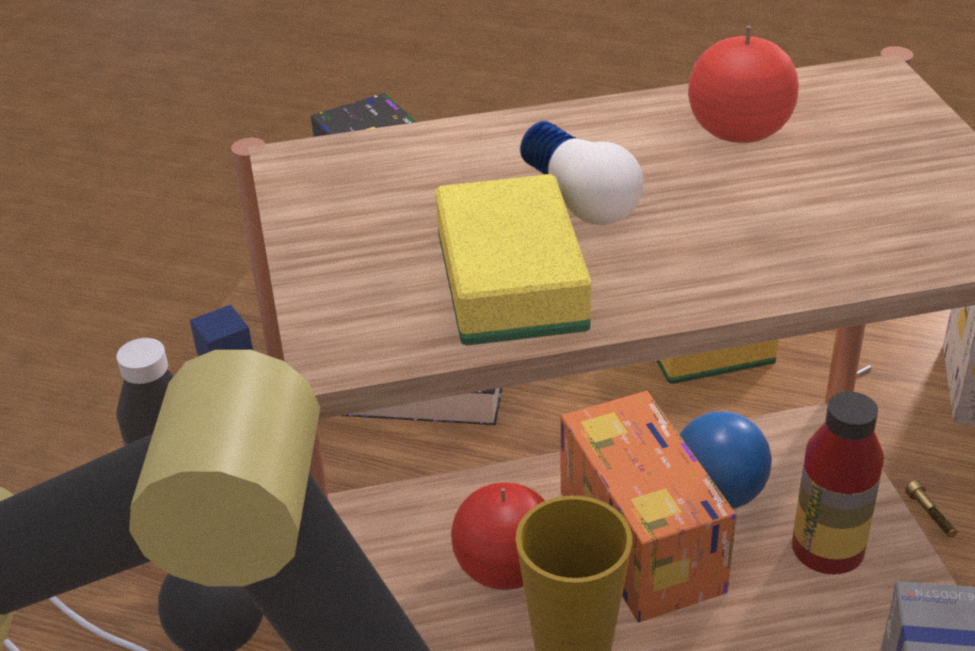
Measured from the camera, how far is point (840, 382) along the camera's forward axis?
0.999 metres

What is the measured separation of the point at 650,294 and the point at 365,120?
0.499 metres

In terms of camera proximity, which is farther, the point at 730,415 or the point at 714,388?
the point at 714,388

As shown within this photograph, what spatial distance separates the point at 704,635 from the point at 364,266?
1.124 feet

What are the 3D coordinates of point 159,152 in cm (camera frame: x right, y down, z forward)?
(-70.3, -37.1, 293.2)

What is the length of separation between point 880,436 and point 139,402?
1.746 feet

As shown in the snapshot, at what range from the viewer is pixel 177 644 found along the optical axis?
33.39 inches

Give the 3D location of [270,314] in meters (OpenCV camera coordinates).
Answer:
(-0.135, -0.007, 0.847)

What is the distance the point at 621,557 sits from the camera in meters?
0.773

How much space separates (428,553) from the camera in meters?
0.917

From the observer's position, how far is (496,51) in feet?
10.630

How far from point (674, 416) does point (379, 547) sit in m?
0.256

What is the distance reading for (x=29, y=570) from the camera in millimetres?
572

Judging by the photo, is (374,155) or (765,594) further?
(765,594)

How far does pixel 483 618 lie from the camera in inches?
34.36

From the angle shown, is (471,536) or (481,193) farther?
(471,536)

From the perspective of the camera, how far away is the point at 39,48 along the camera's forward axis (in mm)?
3333
